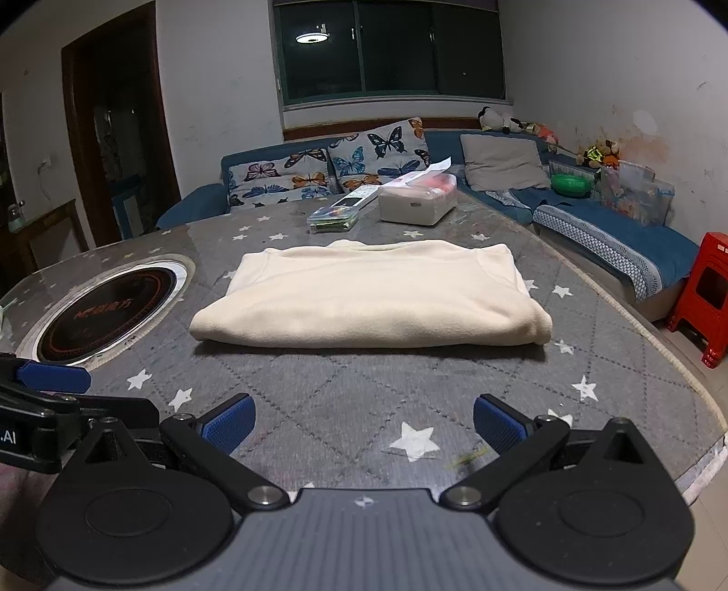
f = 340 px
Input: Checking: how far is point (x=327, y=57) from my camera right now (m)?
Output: About 2.252 metres.
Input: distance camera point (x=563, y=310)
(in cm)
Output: 26.9 centimetres or so.
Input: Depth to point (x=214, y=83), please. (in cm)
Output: The camera is 168.0 centimetres from point (x=214, y=83).
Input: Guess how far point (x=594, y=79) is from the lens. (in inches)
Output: I'd estimate 57.7 inches.
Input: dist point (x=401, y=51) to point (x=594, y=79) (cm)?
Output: Straight line: 165.8 centimetres.
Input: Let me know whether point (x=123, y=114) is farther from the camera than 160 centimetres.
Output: Yes.
